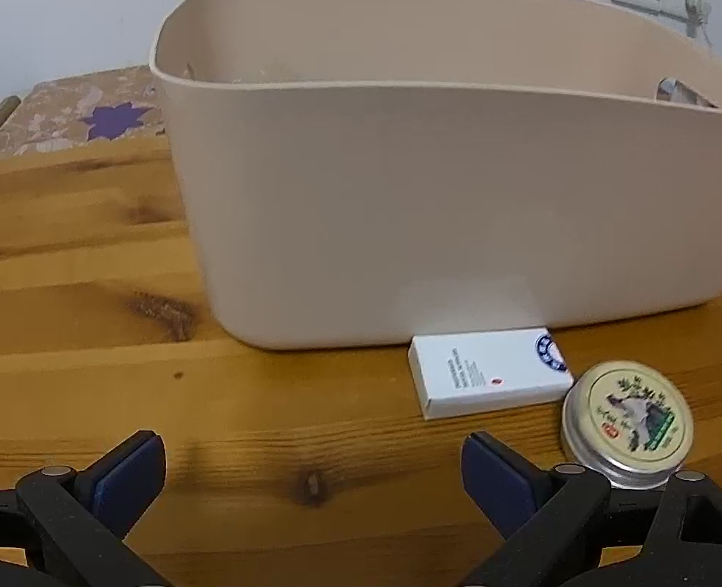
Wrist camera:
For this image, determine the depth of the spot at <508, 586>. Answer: 6.4 centimeters.
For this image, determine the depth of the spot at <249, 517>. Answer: 17.1 centimeters.
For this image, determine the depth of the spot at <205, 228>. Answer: 18.1 centimeters.
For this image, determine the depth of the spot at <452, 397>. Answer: 19.8 centimeters.
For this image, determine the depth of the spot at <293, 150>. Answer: 15.2 centimeters.
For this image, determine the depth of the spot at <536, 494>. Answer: 10.3 centimeters.
